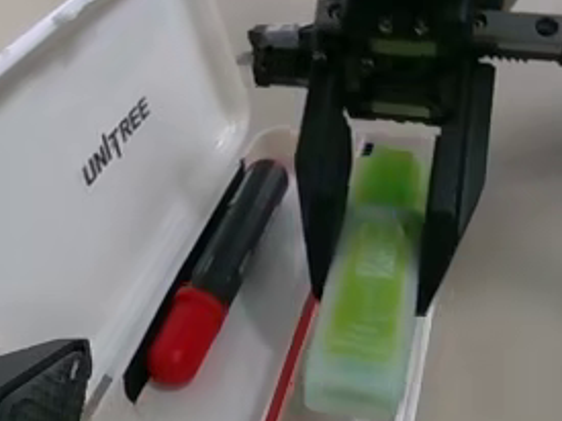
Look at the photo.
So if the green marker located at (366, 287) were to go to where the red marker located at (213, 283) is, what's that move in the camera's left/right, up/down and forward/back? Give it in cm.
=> left by 5 centimeters; up by 0 centimeters; forward by 5 centimeters
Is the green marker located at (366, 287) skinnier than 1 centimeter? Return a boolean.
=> false
